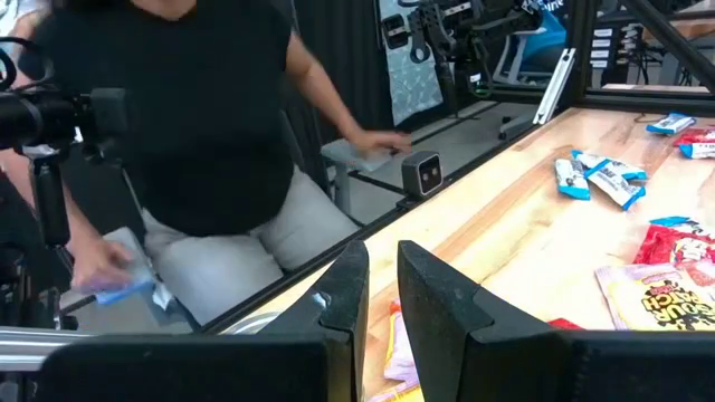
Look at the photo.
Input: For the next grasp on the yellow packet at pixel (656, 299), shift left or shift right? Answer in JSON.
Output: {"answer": "right"}
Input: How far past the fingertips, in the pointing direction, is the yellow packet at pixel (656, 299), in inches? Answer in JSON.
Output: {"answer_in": 4.8}
